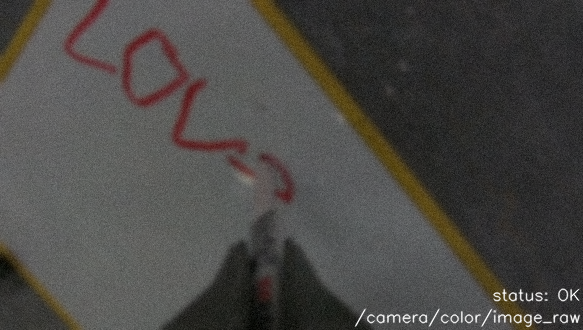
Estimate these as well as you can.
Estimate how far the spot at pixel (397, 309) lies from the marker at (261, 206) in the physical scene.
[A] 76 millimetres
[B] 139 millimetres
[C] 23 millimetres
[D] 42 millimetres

A

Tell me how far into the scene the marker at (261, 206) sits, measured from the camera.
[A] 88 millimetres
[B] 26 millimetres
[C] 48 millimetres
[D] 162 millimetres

D

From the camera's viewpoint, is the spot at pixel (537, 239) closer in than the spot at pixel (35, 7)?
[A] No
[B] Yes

A

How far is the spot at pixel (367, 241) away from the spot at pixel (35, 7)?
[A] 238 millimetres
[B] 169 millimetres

B

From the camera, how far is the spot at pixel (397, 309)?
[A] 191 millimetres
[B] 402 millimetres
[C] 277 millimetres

A

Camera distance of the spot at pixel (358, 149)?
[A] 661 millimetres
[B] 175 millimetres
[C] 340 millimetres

B

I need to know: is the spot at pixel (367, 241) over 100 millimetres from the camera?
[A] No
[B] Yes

B

